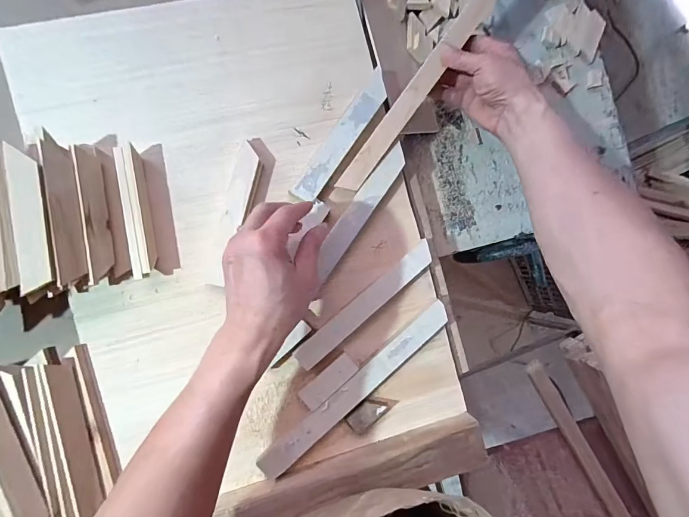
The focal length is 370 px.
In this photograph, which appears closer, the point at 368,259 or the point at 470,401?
the point at 368,259

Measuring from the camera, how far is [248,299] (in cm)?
31.4

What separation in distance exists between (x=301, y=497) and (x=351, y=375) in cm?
14.6

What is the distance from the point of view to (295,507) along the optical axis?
418 millimetres

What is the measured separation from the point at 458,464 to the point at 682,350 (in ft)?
0.924

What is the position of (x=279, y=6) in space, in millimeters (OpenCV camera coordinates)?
(-86, -336, 490)

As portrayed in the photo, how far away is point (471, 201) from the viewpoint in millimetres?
539

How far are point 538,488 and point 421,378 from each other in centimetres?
39.0

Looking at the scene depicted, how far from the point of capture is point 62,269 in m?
0.374

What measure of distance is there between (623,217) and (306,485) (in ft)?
1.404

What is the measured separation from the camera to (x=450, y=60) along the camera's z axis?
0.466 meters

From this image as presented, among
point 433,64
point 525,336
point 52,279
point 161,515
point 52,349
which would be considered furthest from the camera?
point 525,336

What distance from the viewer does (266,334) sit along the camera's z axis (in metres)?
0.308

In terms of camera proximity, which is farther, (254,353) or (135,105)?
(135,105)

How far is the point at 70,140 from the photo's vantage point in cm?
43.4

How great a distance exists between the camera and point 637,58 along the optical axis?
6.198 feet

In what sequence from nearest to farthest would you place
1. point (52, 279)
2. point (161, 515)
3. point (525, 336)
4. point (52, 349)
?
point (161, 515) < point (52, 279) < point (52, 349) < point (525, 336)

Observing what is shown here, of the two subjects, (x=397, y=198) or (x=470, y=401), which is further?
(x=470, y=401)

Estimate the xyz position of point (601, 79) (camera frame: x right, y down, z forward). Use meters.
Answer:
(0.417, -0.290, 0.595)

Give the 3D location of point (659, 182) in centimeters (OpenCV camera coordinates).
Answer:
(110.3, -26.7, 128.3)

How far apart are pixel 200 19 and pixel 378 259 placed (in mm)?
382

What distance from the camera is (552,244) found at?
35.8cm

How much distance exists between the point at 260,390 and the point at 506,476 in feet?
1.581
